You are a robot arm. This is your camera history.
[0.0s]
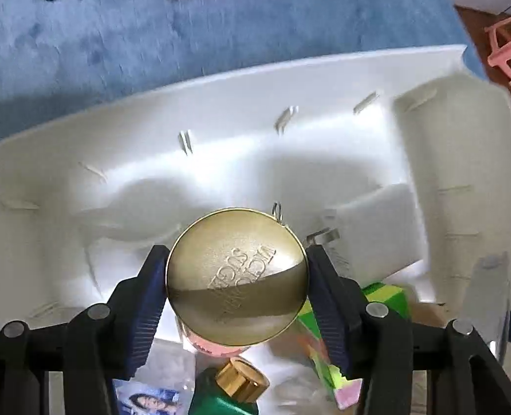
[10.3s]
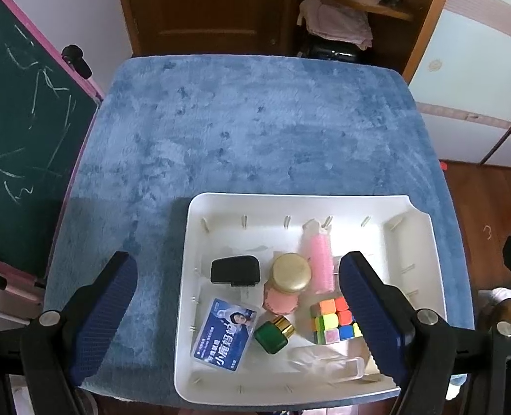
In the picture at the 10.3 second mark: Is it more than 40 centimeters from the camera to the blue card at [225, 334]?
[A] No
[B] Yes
[A]
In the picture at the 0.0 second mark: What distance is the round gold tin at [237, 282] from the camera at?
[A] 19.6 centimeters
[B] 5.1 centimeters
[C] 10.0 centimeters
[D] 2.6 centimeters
[C]
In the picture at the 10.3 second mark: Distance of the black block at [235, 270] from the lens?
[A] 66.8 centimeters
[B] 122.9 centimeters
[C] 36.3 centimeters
[C]
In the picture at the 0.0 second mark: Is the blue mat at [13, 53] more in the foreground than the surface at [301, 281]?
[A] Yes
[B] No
[B]
